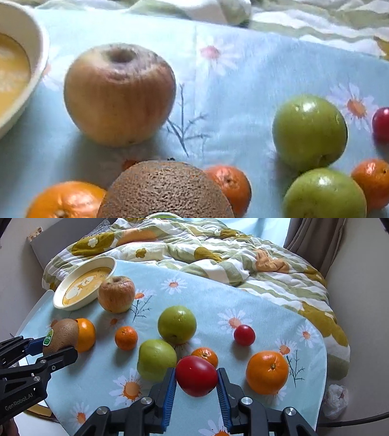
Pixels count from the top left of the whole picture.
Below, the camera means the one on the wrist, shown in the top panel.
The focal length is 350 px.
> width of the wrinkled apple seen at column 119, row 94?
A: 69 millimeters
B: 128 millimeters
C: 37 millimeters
A
